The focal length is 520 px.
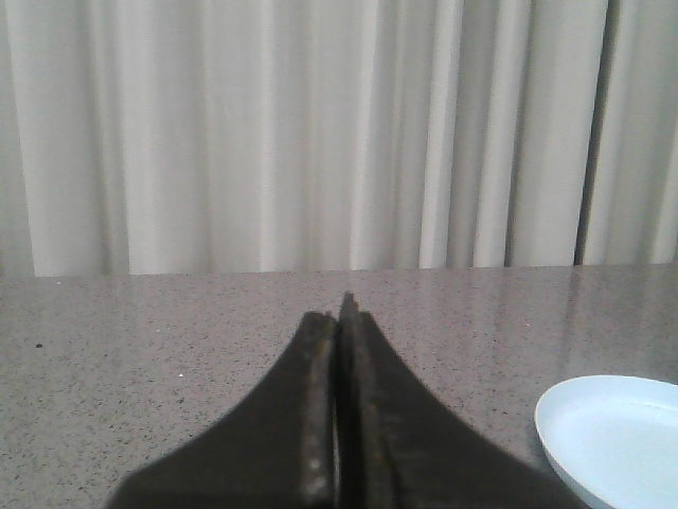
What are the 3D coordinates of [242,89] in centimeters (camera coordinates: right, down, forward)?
(-13.2, -19.1, 70.4)

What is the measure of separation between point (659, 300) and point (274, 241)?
523 mm

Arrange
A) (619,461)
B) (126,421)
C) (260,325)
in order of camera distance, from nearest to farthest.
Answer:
1. (619,461)
2. (126,421)
3. (260,325)

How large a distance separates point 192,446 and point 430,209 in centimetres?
72.7

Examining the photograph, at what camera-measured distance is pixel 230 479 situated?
0.193 ft

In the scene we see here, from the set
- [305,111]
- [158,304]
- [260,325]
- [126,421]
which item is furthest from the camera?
[305,111]

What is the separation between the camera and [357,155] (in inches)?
29.25

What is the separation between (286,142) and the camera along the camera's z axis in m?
0.72

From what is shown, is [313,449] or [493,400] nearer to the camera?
[313,449]

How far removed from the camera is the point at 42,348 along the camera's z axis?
533 millimetres

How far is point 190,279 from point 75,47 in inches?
13.24

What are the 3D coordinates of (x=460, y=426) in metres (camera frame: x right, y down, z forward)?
(0.017, 0.028, 0.074)

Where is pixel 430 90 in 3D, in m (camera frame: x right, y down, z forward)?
(0.127, -0.197, 0.731)

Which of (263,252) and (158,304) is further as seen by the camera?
(263,252)

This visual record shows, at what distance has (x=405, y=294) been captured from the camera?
0.69 m

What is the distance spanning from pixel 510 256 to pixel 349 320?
0.77 meters

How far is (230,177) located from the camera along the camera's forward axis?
0.74 m

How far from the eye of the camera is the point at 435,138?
74.2 centimetres

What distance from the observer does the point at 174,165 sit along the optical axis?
0.71 m

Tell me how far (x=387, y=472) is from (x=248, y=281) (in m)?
0.67

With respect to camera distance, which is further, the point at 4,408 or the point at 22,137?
the point at 22,137

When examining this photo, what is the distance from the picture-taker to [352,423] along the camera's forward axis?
8.9 centimetres

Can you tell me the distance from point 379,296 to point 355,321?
57.9 cm
